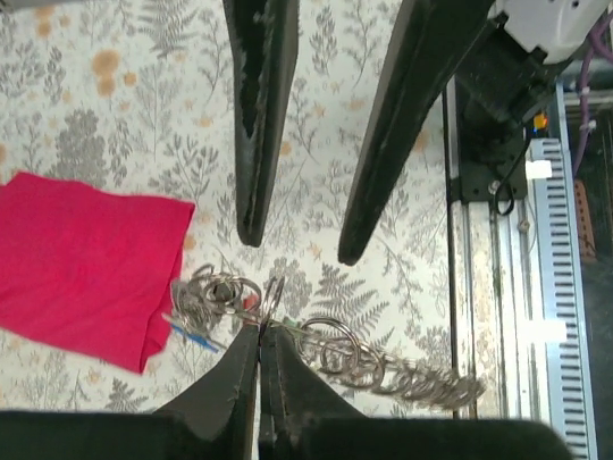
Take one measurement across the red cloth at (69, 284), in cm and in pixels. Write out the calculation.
Real span ≈ 21.4 cm
Endpoints: (51, 344), (99, 191)
Span in pixels = √((99 − 51)² + (344 − 191)²) = 160 px
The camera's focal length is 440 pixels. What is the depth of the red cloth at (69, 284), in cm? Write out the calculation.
Depth = focal length × real span / span in pixels = 440 × 21.4 / 160 = 58.9 cm
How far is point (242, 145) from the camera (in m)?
0.087
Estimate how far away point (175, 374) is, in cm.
54.3
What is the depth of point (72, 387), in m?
0.567
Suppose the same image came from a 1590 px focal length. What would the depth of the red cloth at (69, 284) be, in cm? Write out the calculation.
Depth = focal length × real span / span in pixels = 1590 × 21.4 / 160 = 212.7 cm
